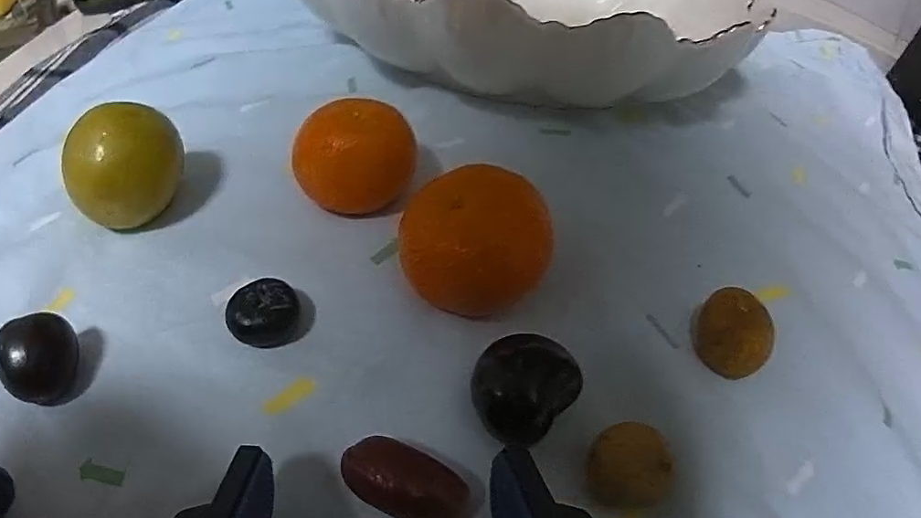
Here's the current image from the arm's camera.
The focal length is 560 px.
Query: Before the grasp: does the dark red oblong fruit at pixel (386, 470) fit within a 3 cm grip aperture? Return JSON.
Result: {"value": true}
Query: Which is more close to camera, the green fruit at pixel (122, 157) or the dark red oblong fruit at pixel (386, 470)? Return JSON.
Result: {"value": "dark red oblong fruit"}
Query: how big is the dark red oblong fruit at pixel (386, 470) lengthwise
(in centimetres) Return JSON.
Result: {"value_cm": 3.2}
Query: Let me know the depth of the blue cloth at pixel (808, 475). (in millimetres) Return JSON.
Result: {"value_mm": 128}
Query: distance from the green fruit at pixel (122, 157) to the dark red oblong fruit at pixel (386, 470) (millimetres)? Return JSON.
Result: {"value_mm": 137}
